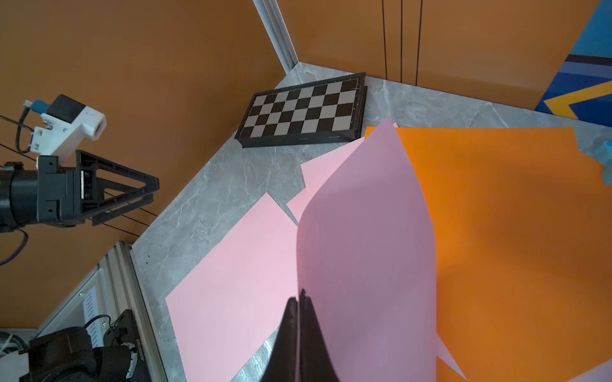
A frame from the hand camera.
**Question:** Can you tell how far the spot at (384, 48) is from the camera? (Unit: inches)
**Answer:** 18.6 in

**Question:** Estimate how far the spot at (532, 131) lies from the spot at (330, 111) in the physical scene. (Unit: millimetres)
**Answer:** 338 mm

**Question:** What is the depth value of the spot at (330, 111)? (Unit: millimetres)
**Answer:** 475 mm

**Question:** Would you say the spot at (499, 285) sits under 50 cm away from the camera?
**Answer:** Yes

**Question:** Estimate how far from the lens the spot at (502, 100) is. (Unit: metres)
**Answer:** 0.390 m

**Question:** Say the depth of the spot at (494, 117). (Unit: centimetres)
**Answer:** 37.1 cm

